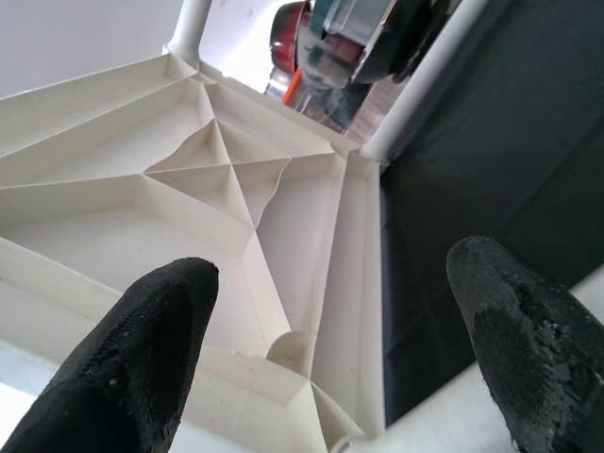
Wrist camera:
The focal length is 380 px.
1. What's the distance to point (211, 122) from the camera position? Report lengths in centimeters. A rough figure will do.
Point (211, 122) sits about 41cm away.
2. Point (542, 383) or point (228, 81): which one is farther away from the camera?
Point (228, 81), by depth.
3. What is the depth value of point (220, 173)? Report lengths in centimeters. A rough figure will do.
Somewhere near 33cm.
